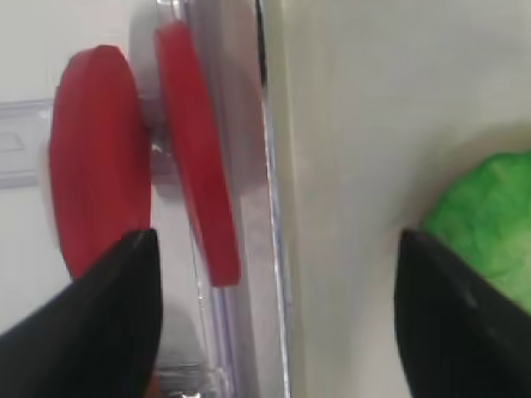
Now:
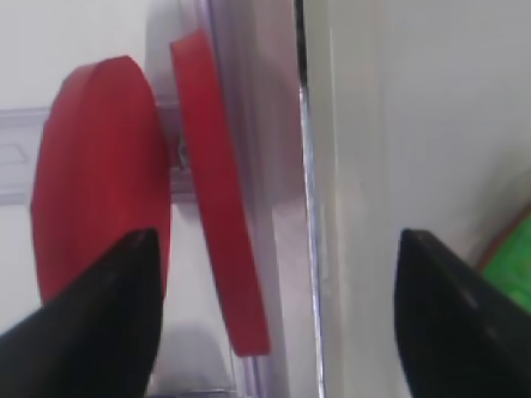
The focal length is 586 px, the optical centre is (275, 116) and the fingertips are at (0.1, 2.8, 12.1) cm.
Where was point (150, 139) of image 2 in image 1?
[134, 126]
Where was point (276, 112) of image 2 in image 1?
[241, 104]
